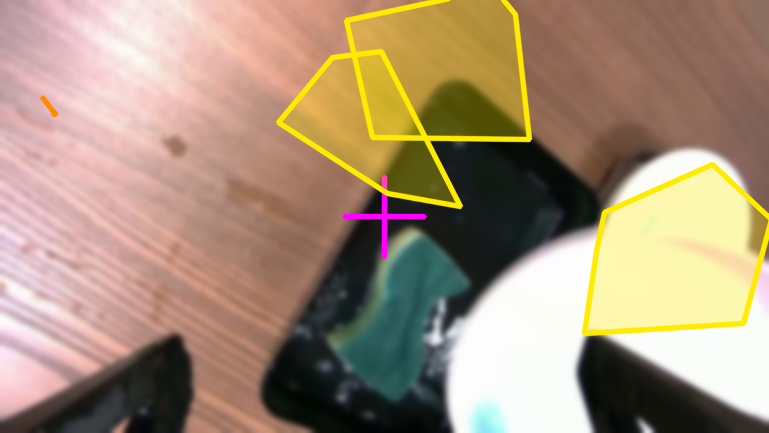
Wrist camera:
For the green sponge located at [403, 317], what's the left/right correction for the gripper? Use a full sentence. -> Lining my fingers up with the green sponge located at [403, 317] takes a sideways move of 1.5 centimeters right.
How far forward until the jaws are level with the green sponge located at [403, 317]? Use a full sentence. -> Ignoring sideways offset, the green sponge located at [403, 317] is ahead of the fingertips along the tool axis by 18.4 centimeters.
